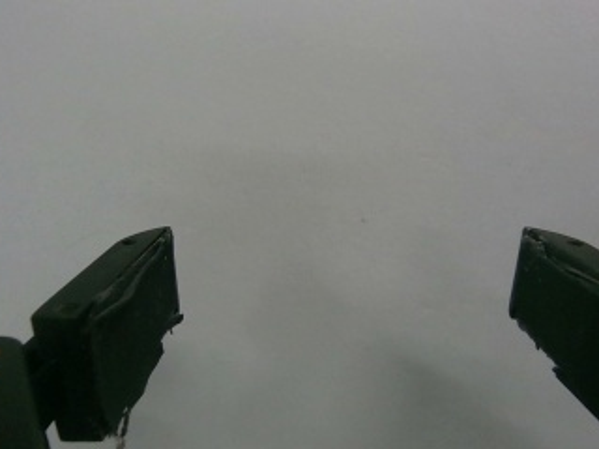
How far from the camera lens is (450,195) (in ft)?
0.54

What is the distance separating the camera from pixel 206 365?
0.414 feet

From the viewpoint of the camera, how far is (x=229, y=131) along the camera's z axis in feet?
0.59

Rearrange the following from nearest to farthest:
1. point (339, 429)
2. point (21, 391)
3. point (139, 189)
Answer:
point (21, 391) < point (339, 429) < point (139, 189)

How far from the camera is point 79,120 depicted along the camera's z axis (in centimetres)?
18.0

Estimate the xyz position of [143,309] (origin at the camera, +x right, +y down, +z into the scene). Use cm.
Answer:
(-3.0, 1.6, 7.9)

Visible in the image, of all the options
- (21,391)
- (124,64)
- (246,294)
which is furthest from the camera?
(124,64)

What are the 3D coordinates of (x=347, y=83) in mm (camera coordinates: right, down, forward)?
(24, -70, 200)

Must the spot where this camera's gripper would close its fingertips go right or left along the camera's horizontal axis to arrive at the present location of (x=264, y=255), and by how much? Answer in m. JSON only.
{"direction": "left", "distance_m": 0.024}

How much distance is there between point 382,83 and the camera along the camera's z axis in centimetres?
20.1

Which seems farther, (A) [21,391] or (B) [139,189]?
(B) [139,189]

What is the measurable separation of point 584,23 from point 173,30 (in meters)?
0.24

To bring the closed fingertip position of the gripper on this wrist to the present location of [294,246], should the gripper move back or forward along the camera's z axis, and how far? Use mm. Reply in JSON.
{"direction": "forward", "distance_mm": 37}

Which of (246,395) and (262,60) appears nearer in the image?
(246,395)

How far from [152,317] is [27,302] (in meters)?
0.08

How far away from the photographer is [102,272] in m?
0.08

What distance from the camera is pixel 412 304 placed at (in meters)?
0.14

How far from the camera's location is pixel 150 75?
0.647ft

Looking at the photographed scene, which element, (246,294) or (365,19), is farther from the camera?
(365,19)

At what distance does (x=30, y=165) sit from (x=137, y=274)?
0.397ft

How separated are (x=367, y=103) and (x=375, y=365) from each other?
121 millimetres

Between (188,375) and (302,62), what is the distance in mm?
157

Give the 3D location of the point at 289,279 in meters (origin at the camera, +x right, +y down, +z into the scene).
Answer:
(-0.004, 0.019, 0.142)

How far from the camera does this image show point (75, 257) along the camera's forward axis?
144 millimetres

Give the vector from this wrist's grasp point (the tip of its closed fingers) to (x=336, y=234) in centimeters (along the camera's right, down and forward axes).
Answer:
(0.2, -0.3, 4.1)

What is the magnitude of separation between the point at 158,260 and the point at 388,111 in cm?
14.0

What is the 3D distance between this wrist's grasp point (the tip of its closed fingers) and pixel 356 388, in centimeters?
4.6
